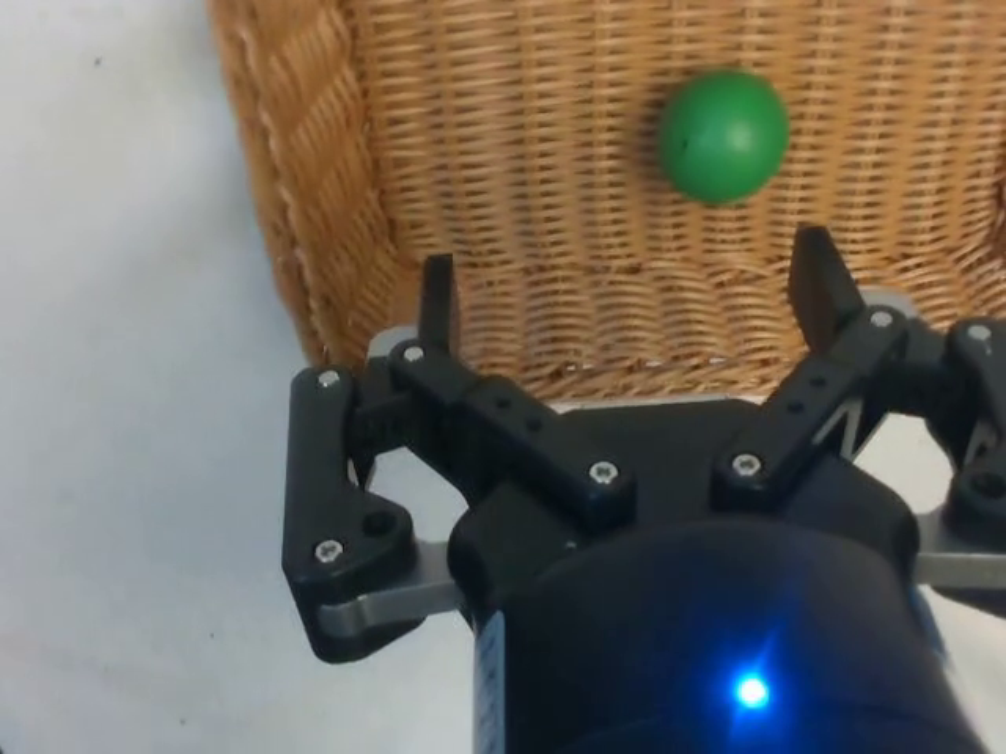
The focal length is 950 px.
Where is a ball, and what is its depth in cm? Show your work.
Pixel: (725, 126)
Opposite edges: (723, 71), (723, 203)
Size in the image = 203 - 71 = 132 px
Real size ≈ 4.3 cm
Depth = focal length × real size / size in the image = 950 × 4.3 / 132 = 30.9 cm
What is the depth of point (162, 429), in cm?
45.1
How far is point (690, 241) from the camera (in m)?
0.383
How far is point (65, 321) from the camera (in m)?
0.414
